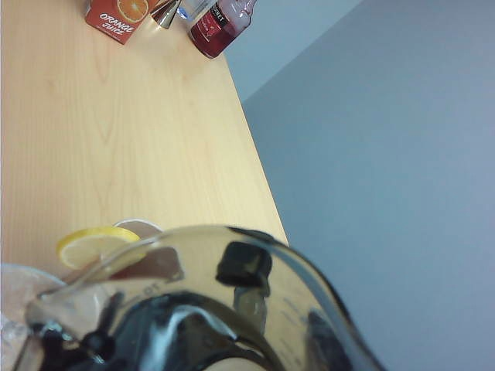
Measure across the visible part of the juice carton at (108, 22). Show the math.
Physical size ≈ 8.3 cm
Edges: (87, 22), (141, 22)
Size in the image = 141 - 87 = 54 px
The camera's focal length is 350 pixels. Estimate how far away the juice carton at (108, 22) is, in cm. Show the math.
Distance from the camera = focal length * physical size / size in the image = 350 * 8.3 / 54 = 53.8 cm
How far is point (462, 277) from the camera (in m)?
1.326
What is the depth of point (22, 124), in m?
0.377
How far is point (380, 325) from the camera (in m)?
1.466
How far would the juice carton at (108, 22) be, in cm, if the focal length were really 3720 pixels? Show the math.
Distance from the camera = focal length * physical size / size in the image = 3720 * 8.3 / 54 = 571.8 cm
